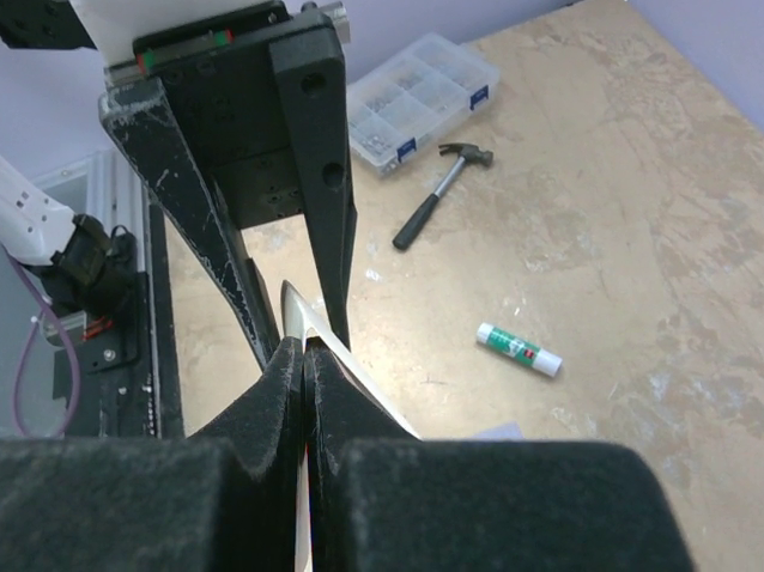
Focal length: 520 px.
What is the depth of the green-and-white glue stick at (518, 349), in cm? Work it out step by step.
True size ≈ 8.1 cm
Opposite edges: (478, 330), (559, 368)
Size in the image = √((559 - 478)² + (368 - 330)²) = 89 px
Depth = focal length × true size / size in the image = 520 × 8.1 / 89 = 47.3 cm
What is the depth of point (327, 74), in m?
0.154
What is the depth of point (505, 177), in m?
0.621
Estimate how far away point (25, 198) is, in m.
0.503
